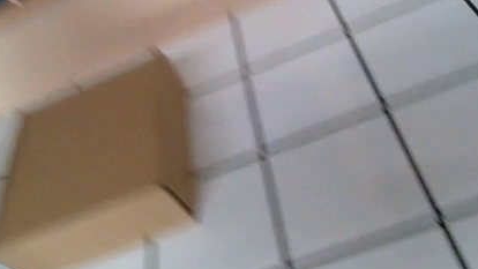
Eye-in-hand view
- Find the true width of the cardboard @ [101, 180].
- 0.156 metres
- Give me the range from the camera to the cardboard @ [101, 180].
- Depth: 0.331 metres.
